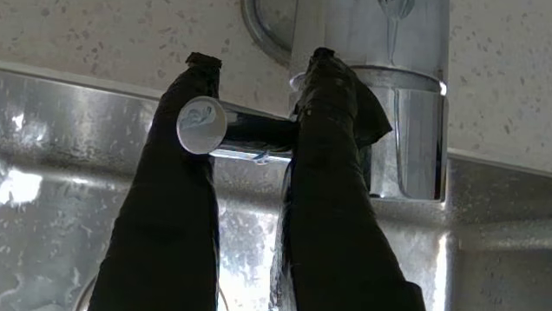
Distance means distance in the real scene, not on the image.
**From the point at <9, 12>, how far is the point at <484, 20>?**
approx. 18.4 centimetres

**Out of the point at <539, 146> and the point at <9, 12>, which one is the farther away?**
the point at <539, 146>

**Can you tell how far the point at <521, 82> is from the camera?**
approx. 24.2 centimetres

**Range to the point at <32, 215>?**
approx. 36.2 centimetres

**Quick one: depth of the point at <484, 20>?**
approx. 23.9 centimetres

**Is the point at <43, 205> less than 15 centimetres away from where the picture was taken? Write 1 for yes and 0 for no.**
0

